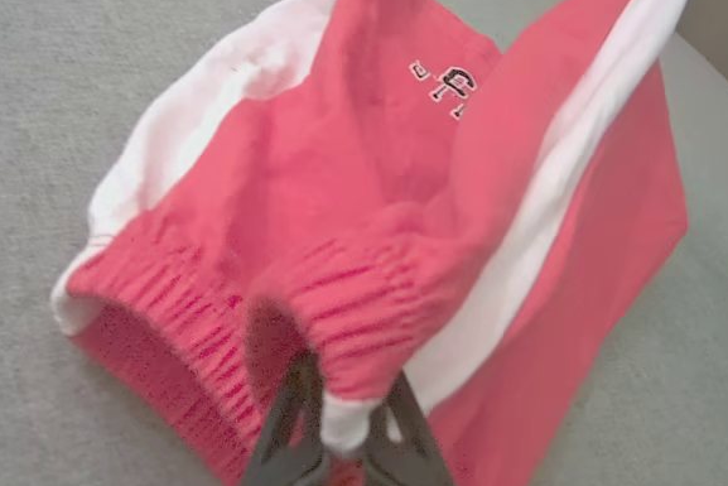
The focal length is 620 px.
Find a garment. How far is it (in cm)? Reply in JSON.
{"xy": [350, 174], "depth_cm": 19.2}
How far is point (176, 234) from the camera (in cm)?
14.7
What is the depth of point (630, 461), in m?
0.239
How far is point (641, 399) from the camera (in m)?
0.258
